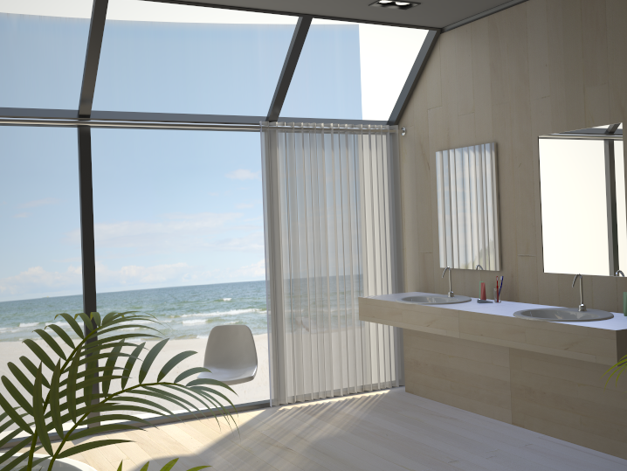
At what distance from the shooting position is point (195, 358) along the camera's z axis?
15764 millimetres

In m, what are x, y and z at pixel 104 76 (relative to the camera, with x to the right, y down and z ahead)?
(-4.14, -3.14, 15.20)

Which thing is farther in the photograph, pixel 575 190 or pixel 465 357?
pixel 465 357

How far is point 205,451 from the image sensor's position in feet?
15.4

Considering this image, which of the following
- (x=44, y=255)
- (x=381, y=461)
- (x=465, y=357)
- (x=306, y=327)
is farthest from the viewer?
(x=44, y=255)

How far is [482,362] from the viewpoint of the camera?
5.26 meters

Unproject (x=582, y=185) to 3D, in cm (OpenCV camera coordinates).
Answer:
(160, -30, 459)

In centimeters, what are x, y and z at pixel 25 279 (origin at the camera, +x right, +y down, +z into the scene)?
(-546, 83, 1467)

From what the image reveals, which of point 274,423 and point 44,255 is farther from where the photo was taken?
point 44,255

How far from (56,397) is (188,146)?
14.4m

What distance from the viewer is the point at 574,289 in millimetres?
4685

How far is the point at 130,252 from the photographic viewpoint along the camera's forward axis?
50.5 feet

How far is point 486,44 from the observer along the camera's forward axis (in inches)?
208

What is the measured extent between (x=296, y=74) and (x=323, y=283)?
1094cm

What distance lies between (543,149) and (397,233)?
1.60 metres

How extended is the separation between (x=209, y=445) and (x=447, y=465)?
1486 millimetres

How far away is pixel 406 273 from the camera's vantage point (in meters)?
6.24

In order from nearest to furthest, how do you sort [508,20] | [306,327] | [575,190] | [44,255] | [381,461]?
[381,461] → [575,190] → [508,20] → [306,327] → [44,255]

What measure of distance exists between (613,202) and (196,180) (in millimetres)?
12093

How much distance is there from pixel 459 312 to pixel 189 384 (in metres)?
3.34

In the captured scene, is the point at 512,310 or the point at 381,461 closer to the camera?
the point at 381,461

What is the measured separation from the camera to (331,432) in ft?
16.4

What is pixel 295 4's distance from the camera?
194 inches
